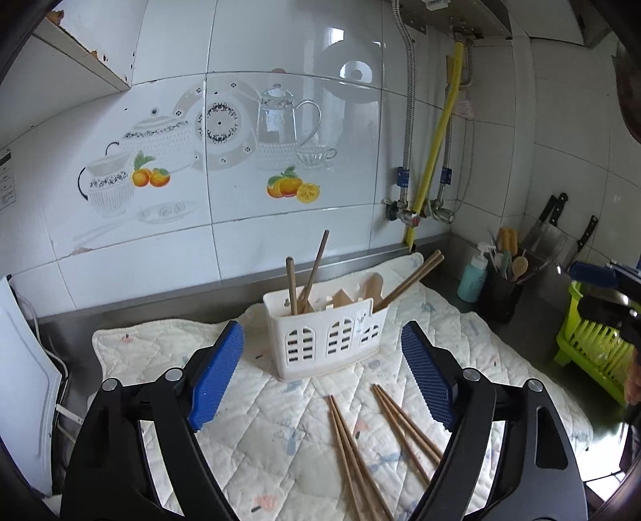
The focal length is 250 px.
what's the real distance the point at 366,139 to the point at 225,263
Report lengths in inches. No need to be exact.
14 inches

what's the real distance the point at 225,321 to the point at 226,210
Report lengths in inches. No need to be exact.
8 inches

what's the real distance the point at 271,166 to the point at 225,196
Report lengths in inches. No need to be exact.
4 inches

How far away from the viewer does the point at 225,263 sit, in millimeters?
423 millimeters

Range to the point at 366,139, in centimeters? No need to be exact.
44 centimeters

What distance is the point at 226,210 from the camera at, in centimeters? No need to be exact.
38 centimeters

